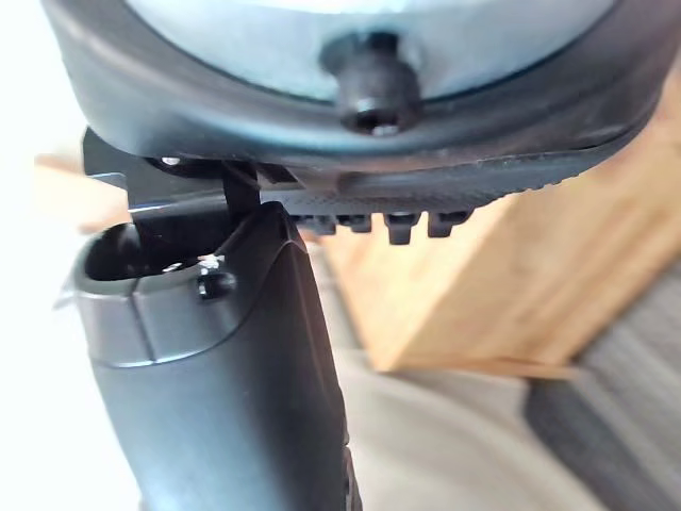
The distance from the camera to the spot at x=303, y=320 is 6.8 centimeters.
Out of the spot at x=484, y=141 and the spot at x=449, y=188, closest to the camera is the spot at x=484, y=141.
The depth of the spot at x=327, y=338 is 8.2 centimeters.
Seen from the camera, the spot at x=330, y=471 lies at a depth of 7.4 centimeters.
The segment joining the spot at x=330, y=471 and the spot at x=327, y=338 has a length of 3.0 centimeters.
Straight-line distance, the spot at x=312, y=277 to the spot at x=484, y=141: 4.6 centimeters.
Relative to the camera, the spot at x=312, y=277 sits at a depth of 7.8 centimeters.
